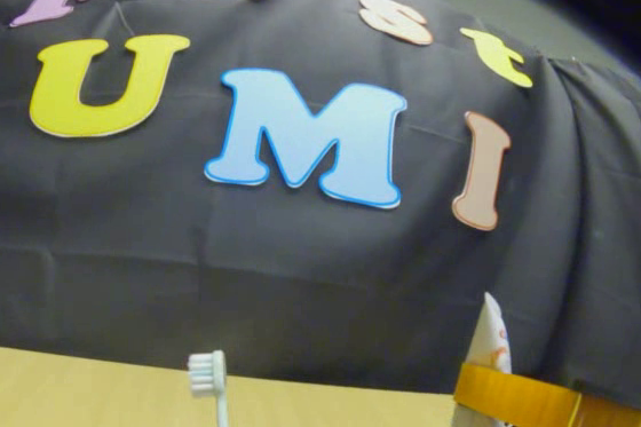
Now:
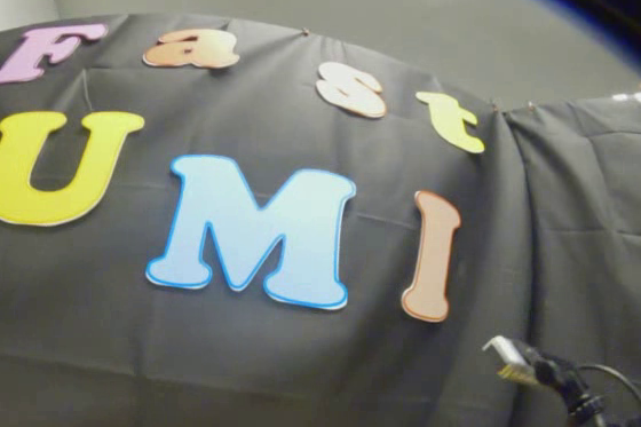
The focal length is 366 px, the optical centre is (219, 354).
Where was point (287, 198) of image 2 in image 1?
[340, 107]
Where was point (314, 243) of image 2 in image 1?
[367, 147]
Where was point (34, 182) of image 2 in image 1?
[84, 99]
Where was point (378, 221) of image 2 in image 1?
[429, 134]
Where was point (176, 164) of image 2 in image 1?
[227, 76]
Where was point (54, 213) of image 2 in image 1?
[108, 124]
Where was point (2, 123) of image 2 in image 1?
[41, 53]
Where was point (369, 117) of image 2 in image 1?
[415, 43]
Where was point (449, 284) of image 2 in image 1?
[499, 197]
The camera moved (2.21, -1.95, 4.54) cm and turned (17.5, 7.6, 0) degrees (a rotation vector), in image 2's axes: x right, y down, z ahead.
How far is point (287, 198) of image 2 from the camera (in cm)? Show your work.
Same point in image 1: (340, 107)
Lens distortion: too large to triangulate
Depth by eye ≈ 69.2 cm
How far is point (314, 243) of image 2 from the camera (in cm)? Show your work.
Same point in image 1: (367, 147)
Lens distortion: too large to triangulate
Depth by eye ≈ 70.0 cm
